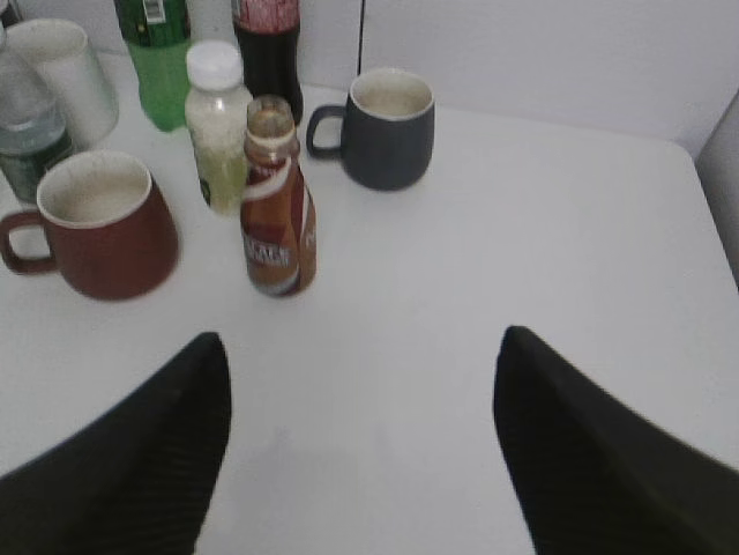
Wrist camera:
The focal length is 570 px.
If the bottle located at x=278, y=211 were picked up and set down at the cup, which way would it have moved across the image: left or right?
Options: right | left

left

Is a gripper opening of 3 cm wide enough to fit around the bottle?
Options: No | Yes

No

